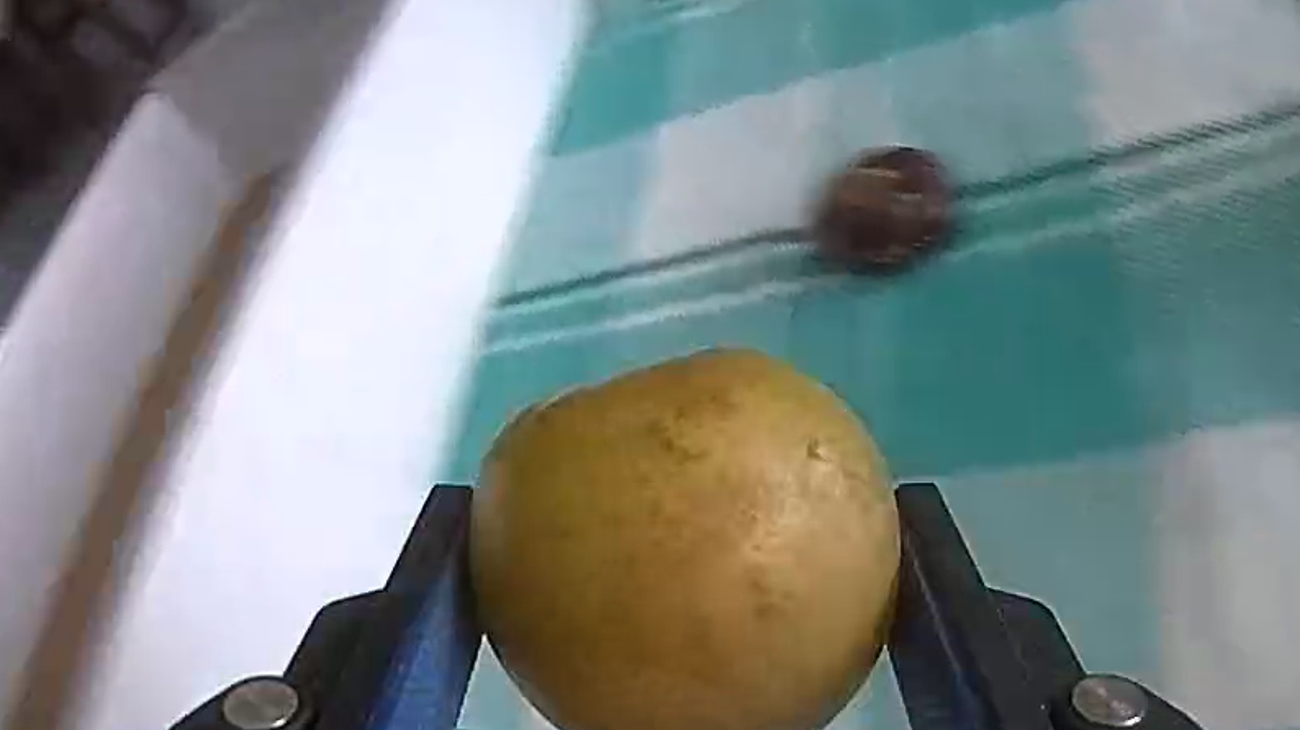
In a left-to-right scan of the image, is the dark fruit @ <884, 205> met before or after the midpoint?
Answer:
after
Suppose we store range-from-camera for the dark fruit @ <884, 205> and the yellow pear. Which gets the minimum of the two ranges, the dark fruit @ <884, 205> or the yellow pear?
Answer:
the yellow pear
In a camera frame with z pointing forward, is the z-offset from the dark fruit @ <884, 205> to the yellow pear positive or negative?
Answer:
negative
If a hook dragged the dark fruit @ <884, 205> horizontally until it lined up with the picture's centre, would it move right or left?
Answer:
left
Which is safer from a crop that removes the top part of the photo, the yellow pear or the dark fruit @ <884, 205>?
Answer:
the yellow pear
